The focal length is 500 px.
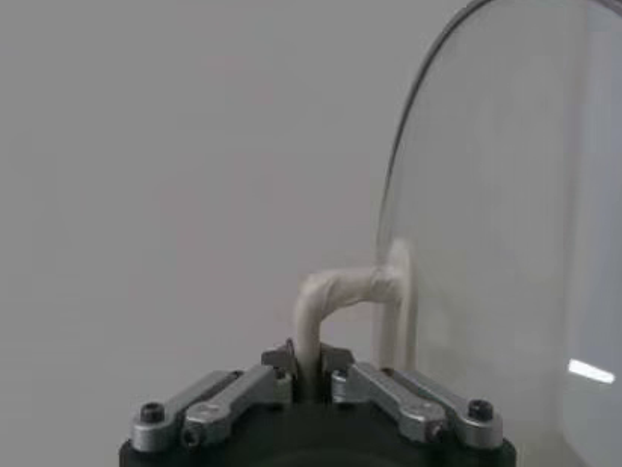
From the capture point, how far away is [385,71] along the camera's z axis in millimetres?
536

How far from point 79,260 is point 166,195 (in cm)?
11.8

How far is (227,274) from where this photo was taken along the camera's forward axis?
1.723 feet

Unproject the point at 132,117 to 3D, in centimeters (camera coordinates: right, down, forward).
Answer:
(-19.2, -12.4, 51.9)

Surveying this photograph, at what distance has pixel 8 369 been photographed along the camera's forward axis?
20.34 inches

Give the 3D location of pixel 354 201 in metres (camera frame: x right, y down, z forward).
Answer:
(0.044, -0.033, 0.532)

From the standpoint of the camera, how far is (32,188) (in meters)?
0.515

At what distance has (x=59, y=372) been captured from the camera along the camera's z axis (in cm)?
51.9

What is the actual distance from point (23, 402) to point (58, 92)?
33.9 centimetres

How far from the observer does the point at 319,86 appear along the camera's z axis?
0.535 meters

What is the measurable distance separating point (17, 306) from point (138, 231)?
157 mm

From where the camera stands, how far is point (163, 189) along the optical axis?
52.1 cm

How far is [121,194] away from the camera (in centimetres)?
51.8

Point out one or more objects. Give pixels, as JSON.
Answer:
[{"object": "lid", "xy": [591, 216]}]

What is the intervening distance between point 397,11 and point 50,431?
1.925ft
